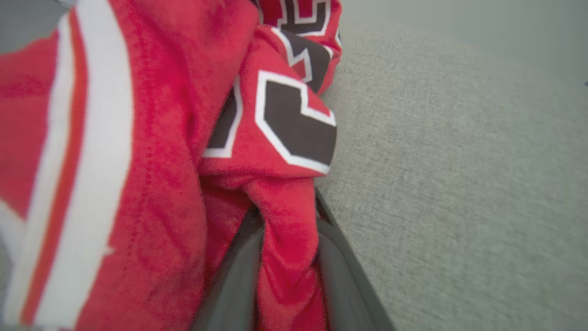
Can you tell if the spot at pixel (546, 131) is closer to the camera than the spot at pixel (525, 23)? yes
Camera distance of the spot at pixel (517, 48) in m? 0.287 m
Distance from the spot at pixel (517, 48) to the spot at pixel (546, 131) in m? 0.266 m
